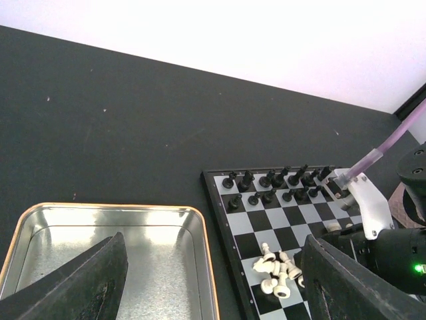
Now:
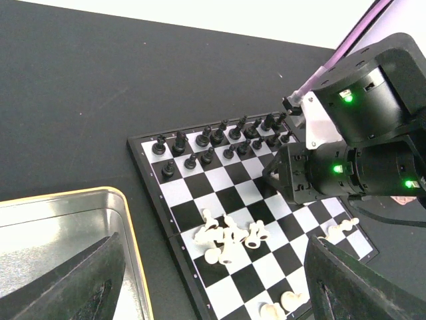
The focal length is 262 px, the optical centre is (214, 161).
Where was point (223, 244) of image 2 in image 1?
[278, 277]
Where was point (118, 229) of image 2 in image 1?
[186, 247]
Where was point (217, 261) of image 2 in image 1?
[272, 292]
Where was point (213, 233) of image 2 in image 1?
[270, 265]
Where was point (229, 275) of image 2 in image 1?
[282, 308]
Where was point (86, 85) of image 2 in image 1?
[173, 123]
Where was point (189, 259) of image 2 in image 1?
[247, 284]
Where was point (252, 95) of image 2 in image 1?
[310, 148]
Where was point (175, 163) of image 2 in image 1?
[241, 198]
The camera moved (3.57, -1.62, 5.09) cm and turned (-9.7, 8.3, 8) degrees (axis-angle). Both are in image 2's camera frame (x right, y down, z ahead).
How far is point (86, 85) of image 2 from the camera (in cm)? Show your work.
Same point in image 1: (173, 123)
Lens distortion: small
With the camera's turn undone = (173, 123) rotated by (9.7, -8.3, -8) degrees = (122, 83)
Disparity in x = 122 - 86 = 36 px
Pixels from centre = 122 - 214 = -92 px
Depth = (focal length * move right - pixels from centre * move ahead) / disparity = (262 * 3.57 - (-92) * 5.09) / 36 = (935.34 - (-468.28)) / 36 = 1403.62 / 36 = 39.0 cm
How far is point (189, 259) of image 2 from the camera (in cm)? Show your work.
Same point in image 1: (247, 284)
Lens distortion: small
With the camera's turn undone = (247, 284) rotated by (9.7, -8.3, -8) degrees = (221, 230)
Disparity in x = 221 - 189 = 32 px
Pixels from centre = 221 - 214 = 7 px
Depth = (focal length * move right - pixels from centre * move ahead) / disparity = (262 * 3.57 - 7 * 5.09) / 32 = (935.34 - 35.63) / 32 = 899.71 / 32 = 28.1 cm
